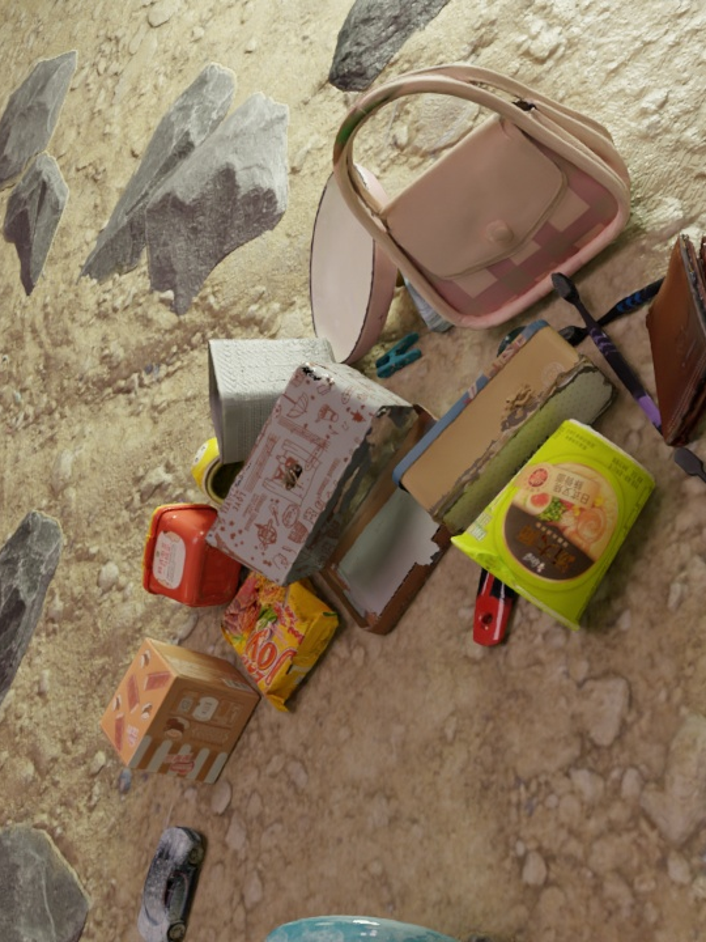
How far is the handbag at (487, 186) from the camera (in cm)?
95.2
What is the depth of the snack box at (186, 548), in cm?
116.8
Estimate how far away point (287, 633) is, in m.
1.057
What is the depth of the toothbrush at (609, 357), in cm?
92.5
